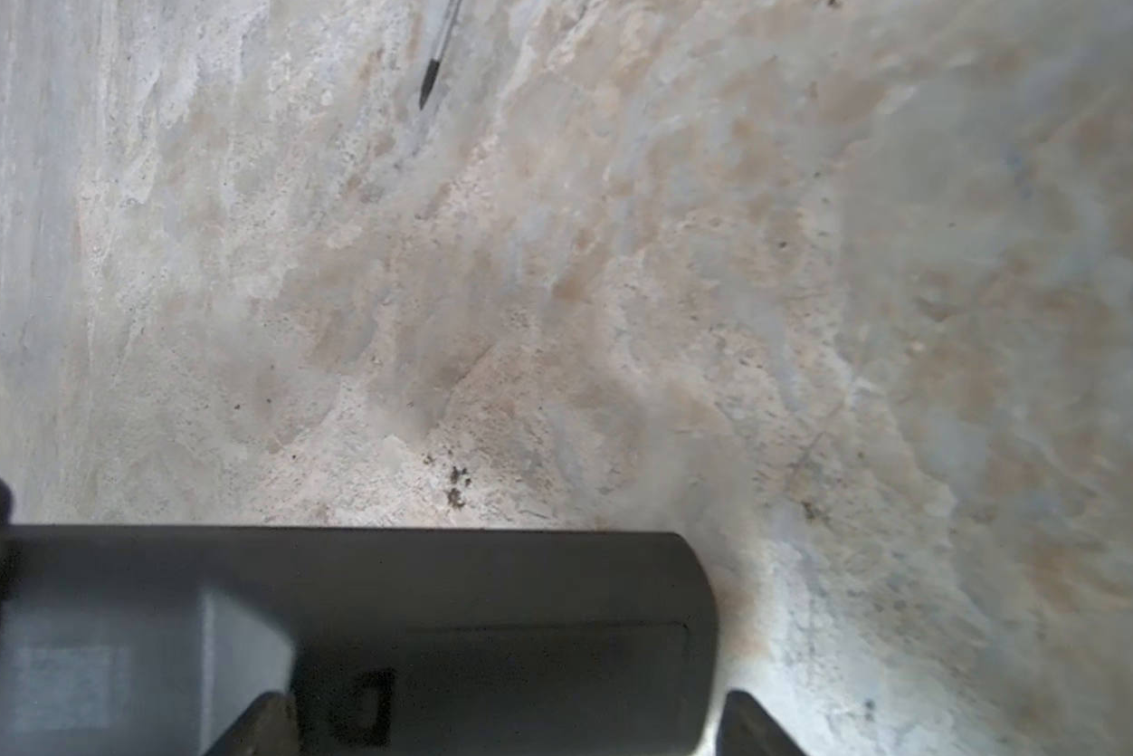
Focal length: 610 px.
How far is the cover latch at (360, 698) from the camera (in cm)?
9.9
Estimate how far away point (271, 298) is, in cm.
22.5
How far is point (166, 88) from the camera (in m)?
0.274
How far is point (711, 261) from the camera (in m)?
0.126
